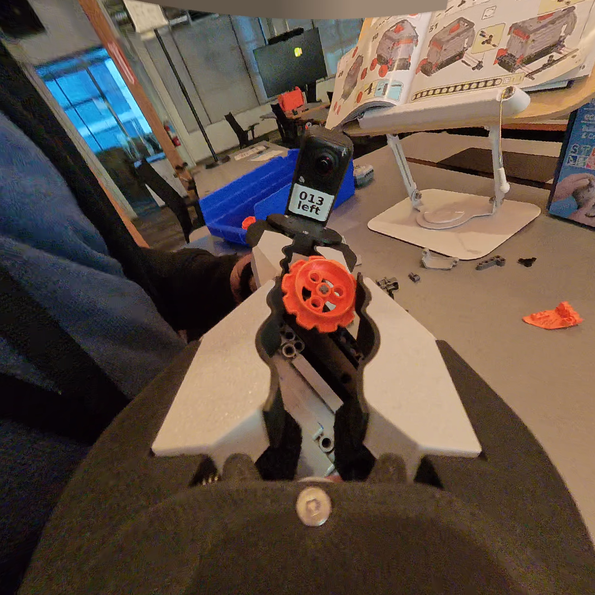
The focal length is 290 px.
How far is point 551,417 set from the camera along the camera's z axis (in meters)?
0.21

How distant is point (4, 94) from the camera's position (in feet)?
0.64

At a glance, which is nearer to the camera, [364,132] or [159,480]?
[159,480]

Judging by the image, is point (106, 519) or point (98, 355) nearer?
point (106, 519)

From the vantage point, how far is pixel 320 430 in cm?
12.8

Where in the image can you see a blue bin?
(248, 198)

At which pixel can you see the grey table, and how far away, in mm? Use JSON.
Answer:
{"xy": [534, 390], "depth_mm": 227}

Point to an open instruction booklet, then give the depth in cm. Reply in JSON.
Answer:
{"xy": [459, 44], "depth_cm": 33.1}

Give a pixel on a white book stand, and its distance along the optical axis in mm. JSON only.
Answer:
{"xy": [455, 217], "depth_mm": 446}

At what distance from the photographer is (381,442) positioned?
0.222 feet

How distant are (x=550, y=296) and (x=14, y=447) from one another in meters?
0.42

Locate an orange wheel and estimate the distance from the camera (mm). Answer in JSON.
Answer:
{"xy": [317, 295], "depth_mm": 134}

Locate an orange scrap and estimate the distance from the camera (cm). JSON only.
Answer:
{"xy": [550, 317], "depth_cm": 26.9}

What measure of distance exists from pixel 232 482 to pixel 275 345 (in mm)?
58

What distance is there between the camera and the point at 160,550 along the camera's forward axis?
0.147 ft

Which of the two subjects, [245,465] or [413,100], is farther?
[413,100]

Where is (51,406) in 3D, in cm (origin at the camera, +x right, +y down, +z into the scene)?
(-10.6, 4.8, 13.4)

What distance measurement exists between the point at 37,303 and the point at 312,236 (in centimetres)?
18.3

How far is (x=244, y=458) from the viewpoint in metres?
0.06

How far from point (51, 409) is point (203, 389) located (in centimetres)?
10.4

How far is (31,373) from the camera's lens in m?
0.13

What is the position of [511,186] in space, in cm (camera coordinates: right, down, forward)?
(36.9, -18.9, 47.9)

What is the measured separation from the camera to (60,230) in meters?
0.19
